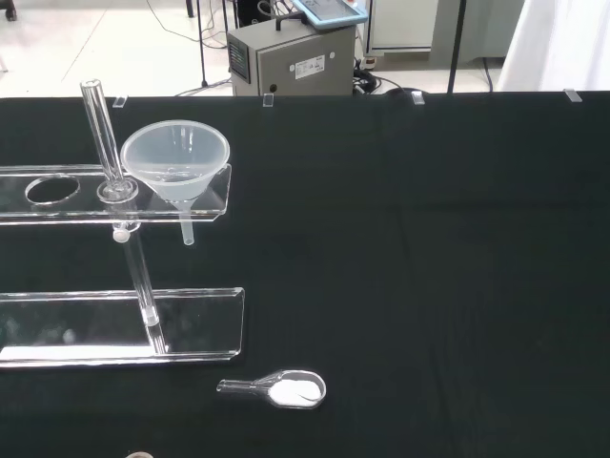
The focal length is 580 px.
Prompt: Let me know the depth of the surface at (559,239).
Response: about 76.1 centimeters

Prompt: Depth estimate for the funnel located at (176,167), please.
Response: about 51.5 centimeters

Prompt: Seen from the camera, which is farther off, the surface at (97,426) or the grey box located at (295,59)?
Response: the grey box located at (295,59)

